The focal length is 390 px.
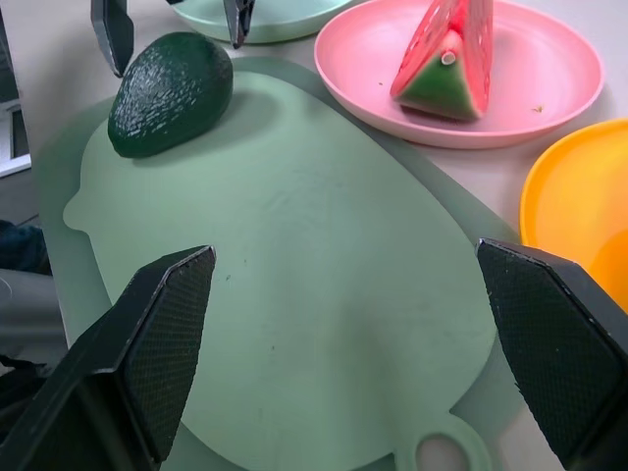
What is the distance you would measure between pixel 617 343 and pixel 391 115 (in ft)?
0.736

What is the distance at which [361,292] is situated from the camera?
0.613 feet

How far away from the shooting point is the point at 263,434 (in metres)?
0.151

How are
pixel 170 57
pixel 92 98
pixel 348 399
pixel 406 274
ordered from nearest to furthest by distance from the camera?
1. pixel 348 399
2. pixel 406 274
3. pixel 170 57
4. pixel 92 98

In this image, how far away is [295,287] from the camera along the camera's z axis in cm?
19.1

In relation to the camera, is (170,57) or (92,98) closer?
(170,57)

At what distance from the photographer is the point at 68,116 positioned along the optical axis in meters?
0.295

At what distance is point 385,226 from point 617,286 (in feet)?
0.359

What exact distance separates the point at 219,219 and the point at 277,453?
0.407 ft

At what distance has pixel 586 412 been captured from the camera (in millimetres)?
62

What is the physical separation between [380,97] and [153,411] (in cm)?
25.7

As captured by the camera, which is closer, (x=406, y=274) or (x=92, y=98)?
(x=406, y=274)

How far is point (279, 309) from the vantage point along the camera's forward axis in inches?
7.25

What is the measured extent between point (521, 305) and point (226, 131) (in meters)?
0.227

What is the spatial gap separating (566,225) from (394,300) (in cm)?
9.9

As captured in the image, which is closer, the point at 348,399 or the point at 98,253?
the point at 348,399

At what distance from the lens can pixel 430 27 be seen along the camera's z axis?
228 millimetres

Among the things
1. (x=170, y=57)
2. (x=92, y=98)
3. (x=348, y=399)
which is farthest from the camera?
(x=92, y=98)

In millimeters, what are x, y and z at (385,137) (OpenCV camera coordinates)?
(50, -63, 251)

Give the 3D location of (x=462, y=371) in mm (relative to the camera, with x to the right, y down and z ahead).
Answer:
(65, 57, 160)

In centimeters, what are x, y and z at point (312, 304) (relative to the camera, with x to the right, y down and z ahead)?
(0.2, 3.4, 18.4)

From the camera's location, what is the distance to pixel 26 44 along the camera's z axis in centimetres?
37.3

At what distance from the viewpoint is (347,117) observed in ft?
0.871
